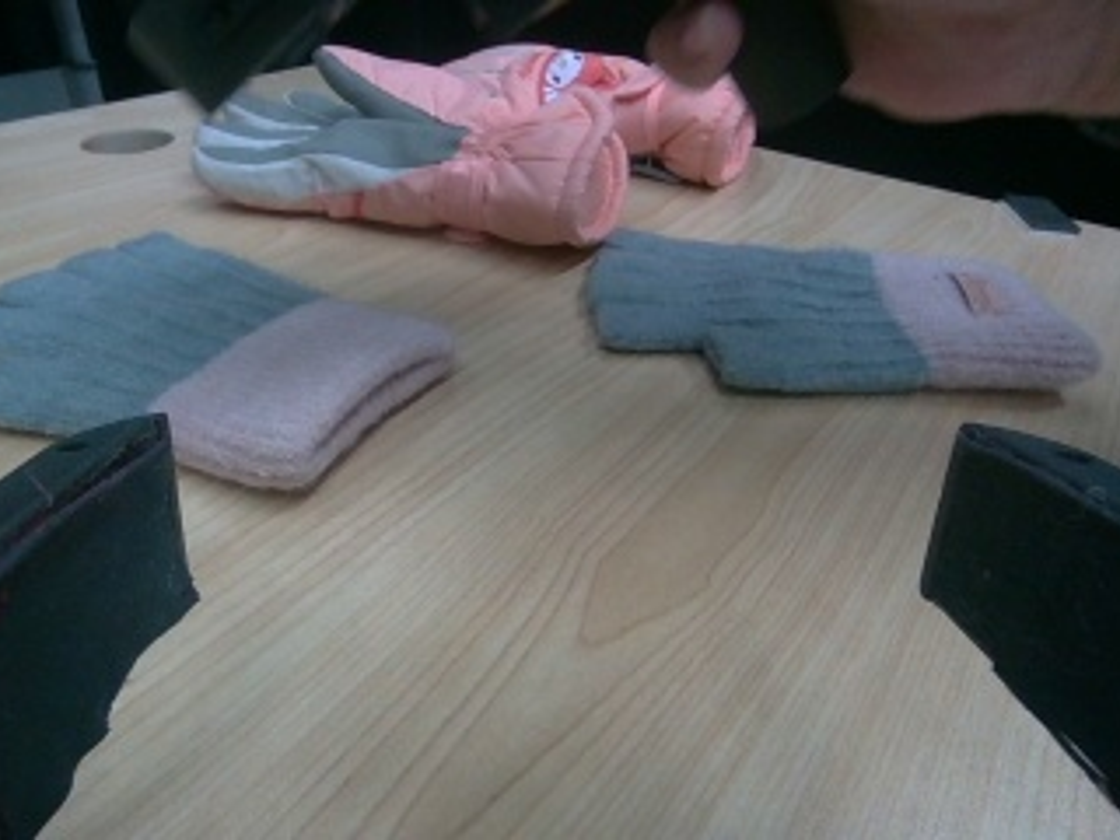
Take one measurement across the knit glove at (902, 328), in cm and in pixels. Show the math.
Actual span ≈ 16.7 cm
Edges: (585, 303), (1098, 344)
Span in the image = √((1098 - 585)² + (344 - 303)²) = 515 px
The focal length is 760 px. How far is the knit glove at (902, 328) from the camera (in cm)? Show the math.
Depth = focal length × actual span / span in the image = 760 × 16.7 / 515 = 24.6 cm
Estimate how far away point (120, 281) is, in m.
0.261
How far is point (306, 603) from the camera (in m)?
0.161
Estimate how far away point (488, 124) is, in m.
0.332
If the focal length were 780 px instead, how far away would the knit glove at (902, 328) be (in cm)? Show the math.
Depth = focal length × actual span / span in the image = 780 × 16.7 / 515 = 25.3 cm
